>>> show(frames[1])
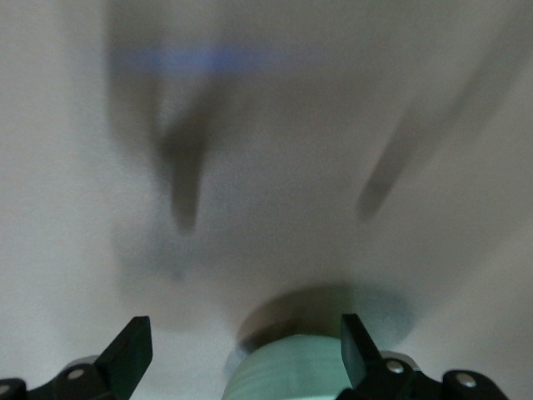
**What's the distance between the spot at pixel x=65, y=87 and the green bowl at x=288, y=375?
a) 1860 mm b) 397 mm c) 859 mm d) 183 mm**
d

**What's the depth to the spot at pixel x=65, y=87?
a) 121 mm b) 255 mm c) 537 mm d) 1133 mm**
a

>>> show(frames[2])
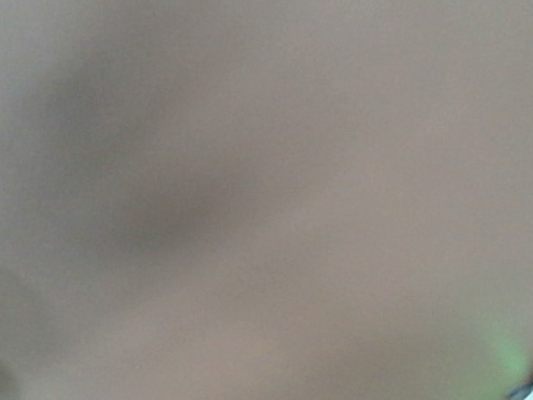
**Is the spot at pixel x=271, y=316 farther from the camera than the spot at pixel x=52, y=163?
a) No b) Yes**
b

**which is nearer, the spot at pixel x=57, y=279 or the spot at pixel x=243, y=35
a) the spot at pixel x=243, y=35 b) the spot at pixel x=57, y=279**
a

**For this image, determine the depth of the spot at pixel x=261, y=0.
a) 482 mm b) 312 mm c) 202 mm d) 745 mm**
b

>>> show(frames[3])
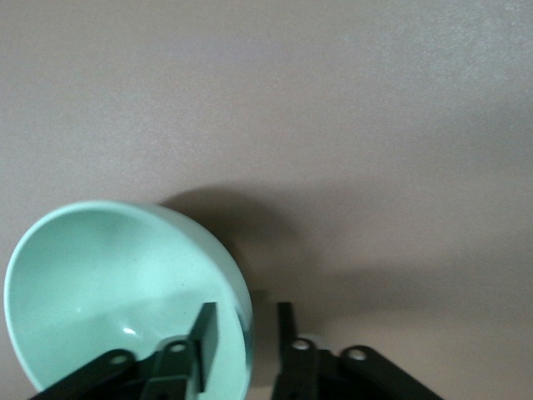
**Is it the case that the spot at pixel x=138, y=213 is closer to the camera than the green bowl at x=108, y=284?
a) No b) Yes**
b

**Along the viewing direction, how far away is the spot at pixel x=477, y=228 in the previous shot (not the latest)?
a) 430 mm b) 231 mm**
a

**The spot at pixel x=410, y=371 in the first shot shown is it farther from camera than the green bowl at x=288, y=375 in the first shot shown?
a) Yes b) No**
b

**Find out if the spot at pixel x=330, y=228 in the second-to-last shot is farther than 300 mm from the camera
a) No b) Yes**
b

